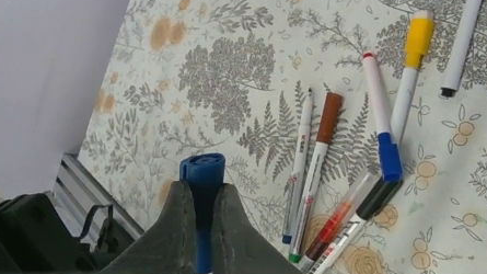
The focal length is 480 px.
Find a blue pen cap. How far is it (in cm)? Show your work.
Pixel: (391, 166)
Endpoints: (384, 132), (394, 181)
Apparent span = sqrt((394 - 384)^2 + (181 - 132)^2) = 50 px
Physical span: about 3.6 cm
Depth = focal length * physical span / apparent span = 480 * 3.6 / 50 = 34.6 cm
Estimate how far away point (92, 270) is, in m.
0.230
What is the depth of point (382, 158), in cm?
32.3
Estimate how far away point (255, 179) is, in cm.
44.3
